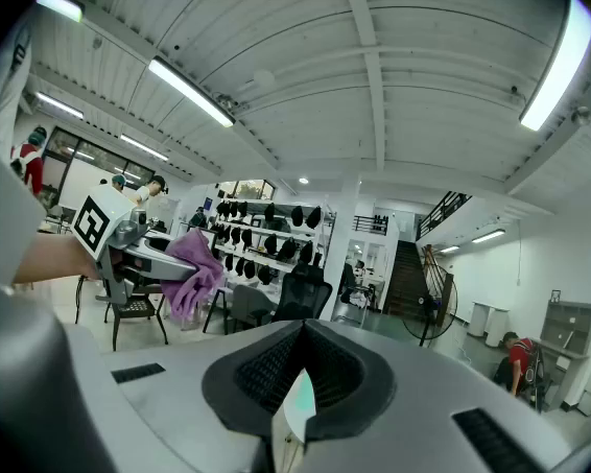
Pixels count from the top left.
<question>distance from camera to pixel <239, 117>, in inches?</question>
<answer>Approximately 79.0in.</answer>
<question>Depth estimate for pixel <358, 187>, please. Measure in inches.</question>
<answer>Approximately 92.9in.</answer>
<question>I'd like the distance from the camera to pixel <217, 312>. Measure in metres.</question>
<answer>Approximately 2.266m.</answer>
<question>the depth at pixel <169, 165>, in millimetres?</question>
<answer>Approximately 4284mm.</answer>
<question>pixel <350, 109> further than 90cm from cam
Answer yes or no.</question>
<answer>Yes.</answer>
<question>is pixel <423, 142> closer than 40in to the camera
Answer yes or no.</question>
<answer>No.</answer>
